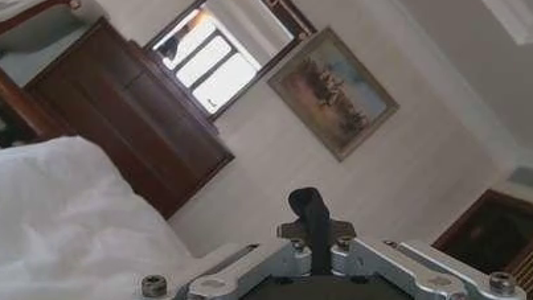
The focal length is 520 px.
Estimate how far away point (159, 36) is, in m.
3.569
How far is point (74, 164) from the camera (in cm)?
135.3
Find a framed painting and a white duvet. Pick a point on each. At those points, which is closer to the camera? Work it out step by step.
Framed painting: at (326, 85), depth: about 379.7 cm
White duvet: at (3, 259), depth: about 76.3 cm
Comparison: 76.3 < 379.7
Closer: white duvet
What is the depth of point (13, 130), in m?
2.999
